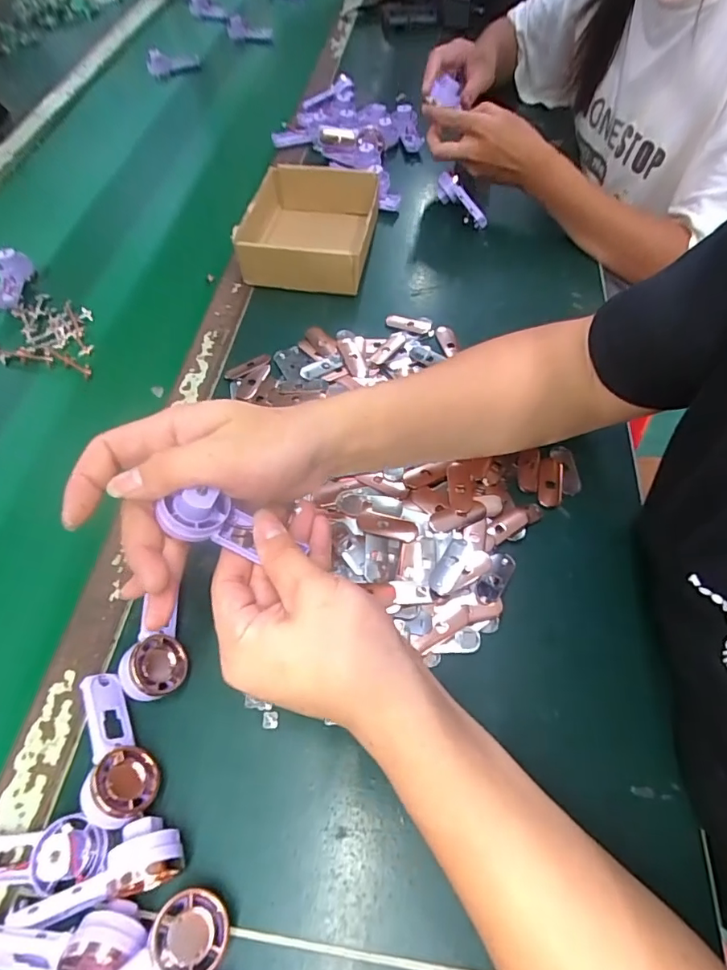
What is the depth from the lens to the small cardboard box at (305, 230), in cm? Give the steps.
Edge pixels: (234, 229), (374, 229)
Real span across the line of sight ≈ 16.4 cm
Span in pixels = 374 − 234 = 140 px
Focal length ≈ 500 px
Distance from the camera = focal length × real span / span in pixels = 500 × 16.4 / 140 = 58.6 cm
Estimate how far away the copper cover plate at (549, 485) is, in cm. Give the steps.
Edge pixels: (550, 457), (546, 508)
Real span across the line of sight ≈ 4.5 cm
Span in pixels = √((550 − 546)² + (508 − 457)²) = 51 px
Distance from the camera = focal length × real span / span in pixels = 500 × 4.5 / 51 = 44.1 cm
